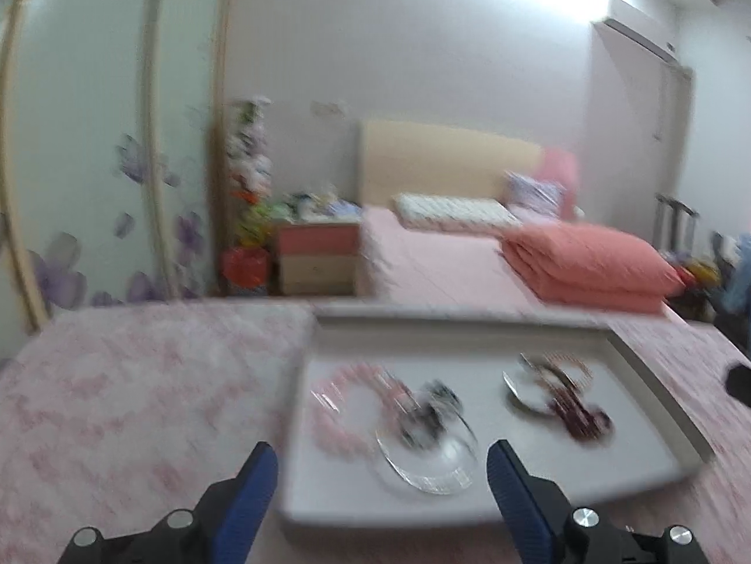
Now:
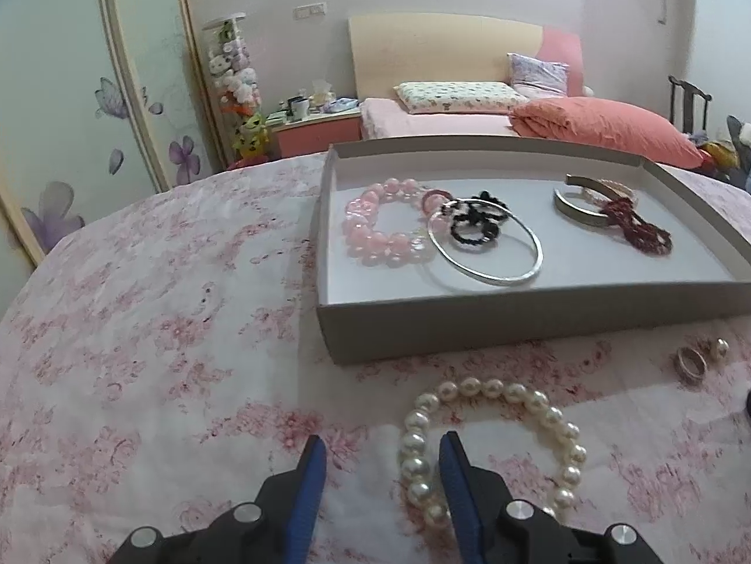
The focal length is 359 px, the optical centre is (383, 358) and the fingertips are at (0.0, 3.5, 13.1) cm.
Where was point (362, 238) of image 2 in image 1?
[326, 431]
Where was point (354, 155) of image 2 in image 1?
[334, 326]
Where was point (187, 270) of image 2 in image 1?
[176, 416]
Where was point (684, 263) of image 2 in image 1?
[620, 448]
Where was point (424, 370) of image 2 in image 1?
[358, 560]
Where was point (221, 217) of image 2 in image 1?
[210, 363]
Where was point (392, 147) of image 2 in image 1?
[368, 325]
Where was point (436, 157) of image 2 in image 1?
[405, 337]
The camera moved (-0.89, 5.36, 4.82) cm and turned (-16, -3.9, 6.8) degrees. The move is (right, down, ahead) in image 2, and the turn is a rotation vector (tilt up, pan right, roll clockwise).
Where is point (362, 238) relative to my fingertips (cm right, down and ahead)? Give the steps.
In image 1: (326, 431)
Lens distortion: small
Without the rotation = (326, 431) rotated by (16, 3.9, -6.8) degrees = (355, 334)
Disparity in y = 334 - 238 = 96 px
Pixels from centre = 334 - 358 = -24 px
Depth = (focal length × move down - pixels from centre × move ahead) / disparity = (359 × 5.36 - (-24) × 4.82) / 96 = (1924.24 - (-115.68)) / 96 = 2039.92 / 96 = 21.2 cm
Right of the camera ≈ -1.3 cm
Down from the camera ≈ -7.3 cm
From the fingertips = (right, down, depth) - fingertips = (-1.3, -7.3, 21.2) - (0.0, 3.5, 13.1) = (-1.3, -10.8, 8.1) cm
If I closed now, would that point be between the fingertips? no
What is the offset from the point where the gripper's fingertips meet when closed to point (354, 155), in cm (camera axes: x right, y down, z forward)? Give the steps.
In image 1: (334, 326)
Lens distortion: too large to triangulate
Depth by eye ≈ 26.5 cm
Right of the camera ≈ -2.4 cm
Down from the camera ≈ -16.9 cm
From the fingertips = (right, down, depth) - fingertips = (-2.4, -16.9, 26.5) - (0.0, 3.5, 13.1) = (-2.4, -20.4, 13.4) cm
If I closed now, would that point be between the fingertips? no
